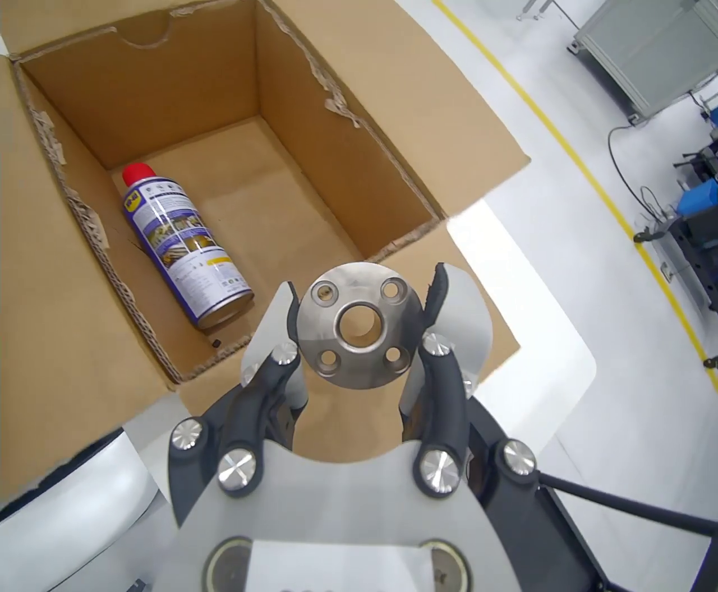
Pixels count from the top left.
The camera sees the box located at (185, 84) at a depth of 11 in.
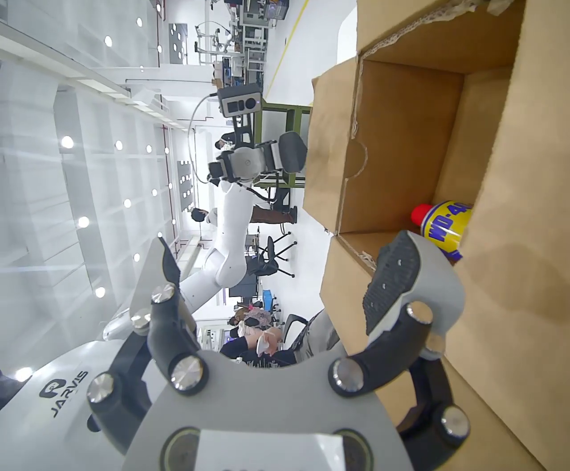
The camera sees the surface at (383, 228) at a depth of 13 in.
